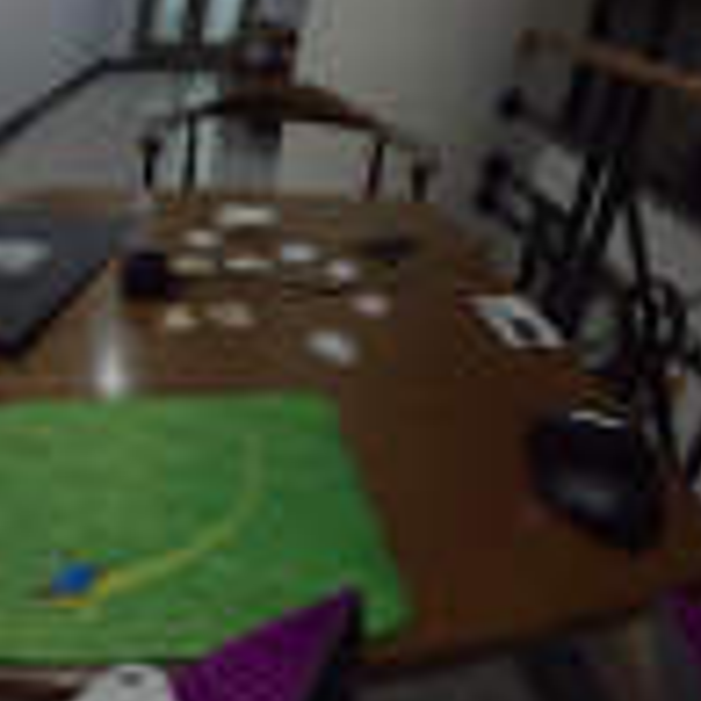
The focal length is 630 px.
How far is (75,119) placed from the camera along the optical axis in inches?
179.80

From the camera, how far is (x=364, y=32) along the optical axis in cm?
143.4

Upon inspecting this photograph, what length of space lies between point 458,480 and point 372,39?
136.6 cm

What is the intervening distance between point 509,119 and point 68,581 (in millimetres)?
1421

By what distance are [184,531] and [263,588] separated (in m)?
0.049

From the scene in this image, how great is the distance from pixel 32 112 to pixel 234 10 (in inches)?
109.33

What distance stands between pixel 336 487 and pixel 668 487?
20.2 cm

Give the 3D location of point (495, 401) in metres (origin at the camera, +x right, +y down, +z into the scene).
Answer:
(0.094, 0.033, 0.409)

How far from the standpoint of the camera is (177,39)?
653.3cm

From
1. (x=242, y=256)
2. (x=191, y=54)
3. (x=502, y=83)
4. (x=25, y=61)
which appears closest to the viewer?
(x=242, y=256)

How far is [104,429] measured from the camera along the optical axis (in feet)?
1.093

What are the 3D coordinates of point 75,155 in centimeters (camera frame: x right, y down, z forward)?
(-185.5, -123.4, 368.5)

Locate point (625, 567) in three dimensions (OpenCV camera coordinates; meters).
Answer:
(0.135, 0.111, 0.286)

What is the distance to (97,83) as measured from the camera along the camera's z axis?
6.103 metres

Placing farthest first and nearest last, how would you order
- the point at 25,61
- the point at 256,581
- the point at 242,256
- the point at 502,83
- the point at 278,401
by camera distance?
the point at 25,61, the point at 502,83, the point at 242,256, the point at 278,401, the point at 256,581

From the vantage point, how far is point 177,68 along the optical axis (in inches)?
271.08

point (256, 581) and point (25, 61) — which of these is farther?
point (25, 61)

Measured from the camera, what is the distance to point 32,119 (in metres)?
4.596

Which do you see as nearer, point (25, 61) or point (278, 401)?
point (278, 401)

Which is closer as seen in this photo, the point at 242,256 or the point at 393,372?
the point at 393,372

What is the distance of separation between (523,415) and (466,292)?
18.6 centimetres

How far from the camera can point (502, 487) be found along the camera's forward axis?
13.19 inches

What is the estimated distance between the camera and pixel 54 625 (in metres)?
0.223
